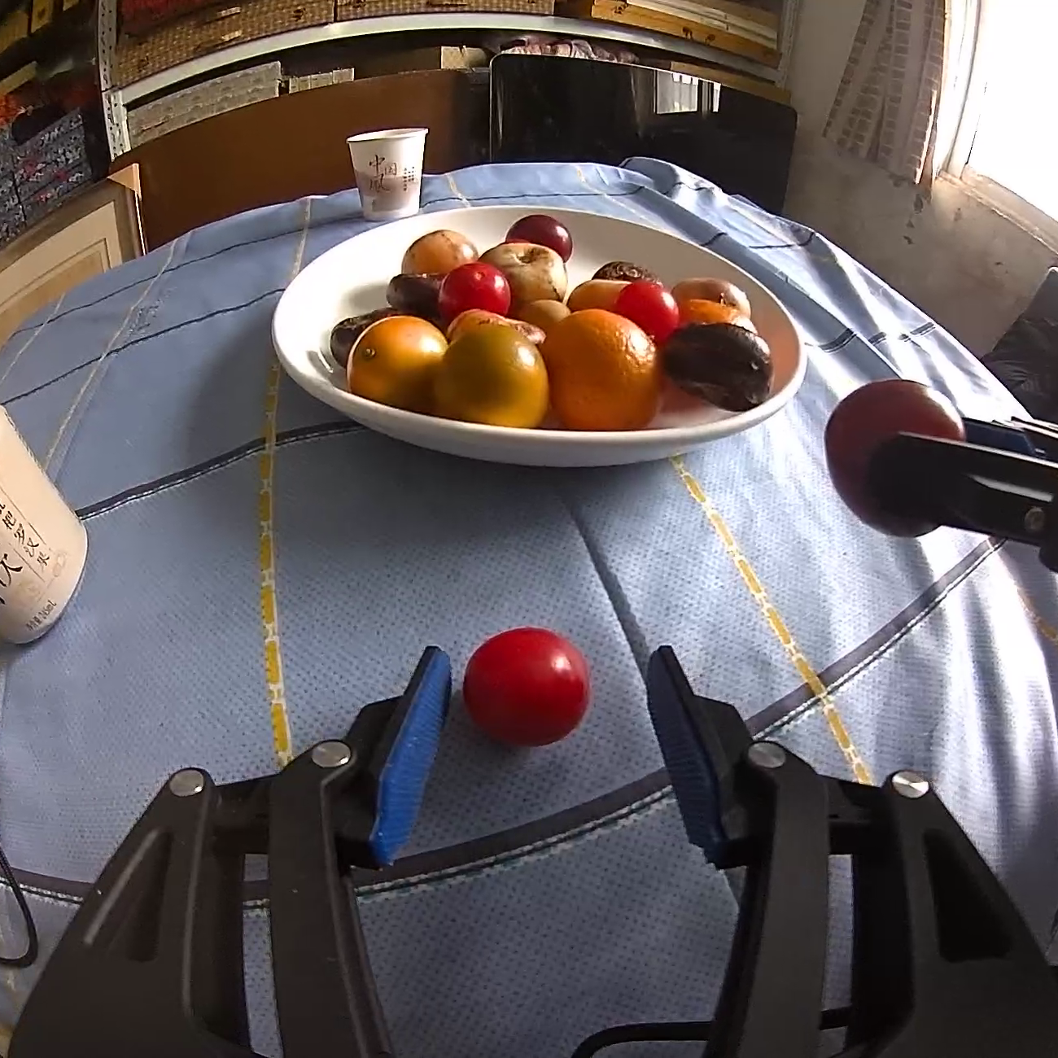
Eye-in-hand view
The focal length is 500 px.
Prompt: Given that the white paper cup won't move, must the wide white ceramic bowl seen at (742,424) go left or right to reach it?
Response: Left

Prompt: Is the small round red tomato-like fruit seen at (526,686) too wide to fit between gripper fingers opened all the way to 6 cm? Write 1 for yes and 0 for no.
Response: 0

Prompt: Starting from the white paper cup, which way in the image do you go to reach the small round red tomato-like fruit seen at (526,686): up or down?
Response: Down

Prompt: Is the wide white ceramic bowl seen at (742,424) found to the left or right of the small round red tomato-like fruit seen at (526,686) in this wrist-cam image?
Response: Right

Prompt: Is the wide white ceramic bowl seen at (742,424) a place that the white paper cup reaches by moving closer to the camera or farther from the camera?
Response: Closer

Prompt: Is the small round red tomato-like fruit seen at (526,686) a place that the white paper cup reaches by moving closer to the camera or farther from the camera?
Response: Closer

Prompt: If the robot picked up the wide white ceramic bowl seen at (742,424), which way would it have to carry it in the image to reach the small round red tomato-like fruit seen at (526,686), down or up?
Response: Down

